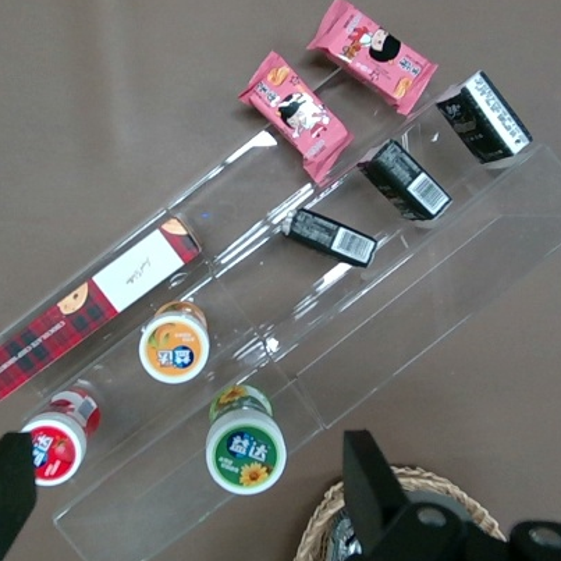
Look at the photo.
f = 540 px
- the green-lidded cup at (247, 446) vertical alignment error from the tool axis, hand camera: Down by 0.104 meters
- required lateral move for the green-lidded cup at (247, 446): Right
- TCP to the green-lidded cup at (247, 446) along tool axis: 0.197 meters
